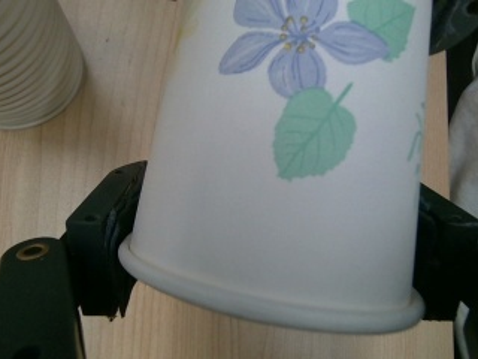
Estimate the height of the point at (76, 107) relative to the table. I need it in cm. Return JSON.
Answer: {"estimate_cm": 0.0}
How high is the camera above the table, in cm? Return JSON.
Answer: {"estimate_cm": 18.1}
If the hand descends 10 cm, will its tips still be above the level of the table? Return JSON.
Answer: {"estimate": false}
